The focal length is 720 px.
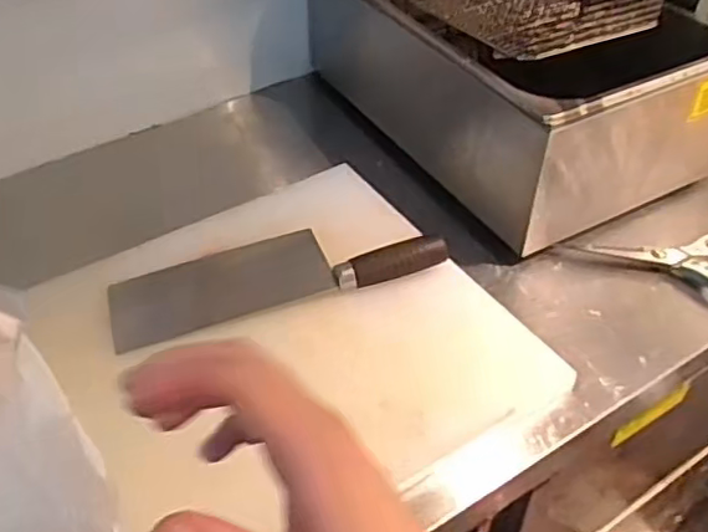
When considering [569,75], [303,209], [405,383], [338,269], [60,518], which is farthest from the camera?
[569,75]

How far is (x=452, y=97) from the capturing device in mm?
797

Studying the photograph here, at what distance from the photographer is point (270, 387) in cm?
27.8

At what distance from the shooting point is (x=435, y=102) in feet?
2.701

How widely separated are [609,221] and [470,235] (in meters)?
0.137

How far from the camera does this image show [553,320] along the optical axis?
65.8cm

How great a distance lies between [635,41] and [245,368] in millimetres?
652

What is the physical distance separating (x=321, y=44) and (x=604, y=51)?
0.340 m

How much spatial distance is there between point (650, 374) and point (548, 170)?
0.615ft

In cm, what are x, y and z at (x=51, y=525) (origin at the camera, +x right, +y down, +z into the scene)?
(-11.0, 9.3, 25.7)

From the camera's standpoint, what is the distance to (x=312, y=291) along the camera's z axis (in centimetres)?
64.5

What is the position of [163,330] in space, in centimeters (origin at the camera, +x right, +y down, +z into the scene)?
(-16.9, 5.6, 62.7)

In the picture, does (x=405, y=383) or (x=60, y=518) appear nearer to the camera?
(x=60, y=518)

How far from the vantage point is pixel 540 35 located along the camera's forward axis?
26.40 inches

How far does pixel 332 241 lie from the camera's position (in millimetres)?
676

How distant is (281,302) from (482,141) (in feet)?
0.817

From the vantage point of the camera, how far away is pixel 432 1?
30.00 inches

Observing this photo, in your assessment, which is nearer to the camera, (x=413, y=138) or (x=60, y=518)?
(x=60, y=518)

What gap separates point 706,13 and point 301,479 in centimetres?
70.7

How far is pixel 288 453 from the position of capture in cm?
26.5

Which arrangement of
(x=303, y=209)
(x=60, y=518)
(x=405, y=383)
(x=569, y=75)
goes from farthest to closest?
1. (x=569, y=75)
2. (x=303, y=209)
3. (x=405, y=383)
4. (x=60, y=518)

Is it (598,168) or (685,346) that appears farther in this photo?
(598,168)

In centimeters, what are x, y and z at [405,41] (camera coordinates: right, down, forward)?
(5.8, -26.0, 82.1)
